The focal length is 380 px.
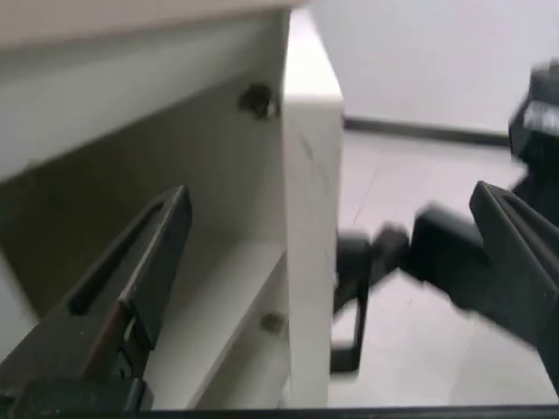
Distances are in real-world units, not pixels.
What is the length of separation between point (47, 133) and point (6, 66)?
3.8 cm

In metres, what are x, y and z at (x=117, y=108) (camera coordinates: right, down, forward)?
(-0.104, -0.064, 0.250)

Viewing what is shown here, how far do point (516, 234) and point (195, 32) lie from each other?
279 mm

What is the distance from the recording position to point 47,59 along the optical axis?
0.197 meters

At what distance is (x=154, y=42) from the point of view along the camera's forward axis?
0.863 feet

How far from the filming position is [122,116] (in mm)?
255

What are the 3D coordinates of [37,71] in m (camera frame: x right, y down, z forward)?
(-0.119, -0.068, 0.194)

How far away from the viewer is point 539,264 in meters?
0.084

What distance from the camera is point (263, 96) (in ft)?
1.355

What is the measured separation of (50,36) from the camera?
18.5cm

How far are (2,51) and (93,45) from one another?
53 mm

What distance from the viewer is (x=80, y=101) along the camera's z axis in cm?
22.3

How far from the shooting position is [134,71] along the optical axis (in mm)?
254

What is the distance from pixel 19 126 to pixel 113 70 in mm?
67

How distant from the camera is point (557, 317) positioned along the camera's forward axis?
0.076 meters

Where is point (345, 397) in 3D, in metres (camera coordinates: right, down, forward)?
(0.118, 0.339, 0.668)
